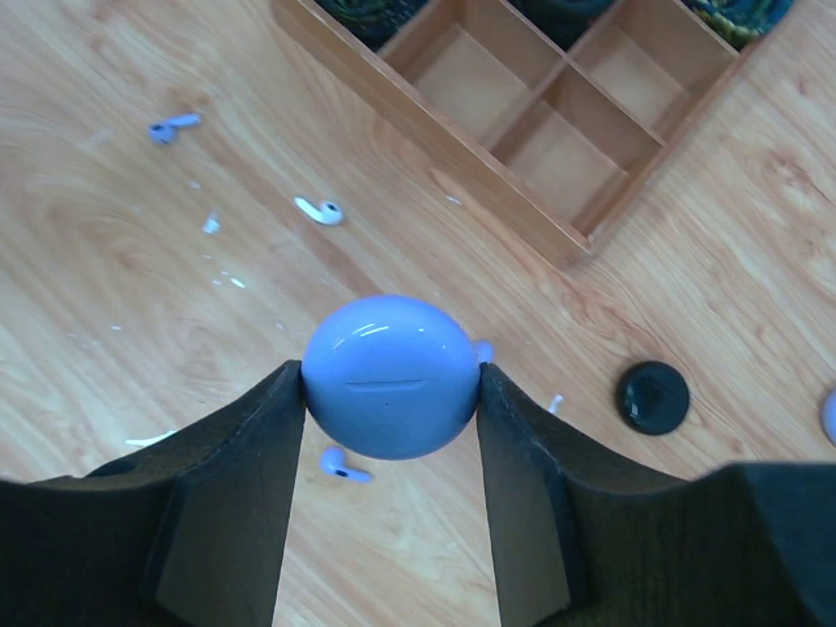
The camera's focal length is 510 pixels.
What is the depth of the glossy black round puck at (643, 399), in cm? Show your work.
Physical span ≈ 4.7 cm
Endpoints: (615, 399), (689, 399)
Span in pixels = 689 - 615 = 74 px
Distance = focal length × physical span / span in pixels = 510 × 4.7 / 74 = 32.4 cm
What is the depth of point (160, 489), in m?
0.062
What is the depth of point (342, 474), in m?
0.306
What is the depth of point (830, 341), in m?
0.364
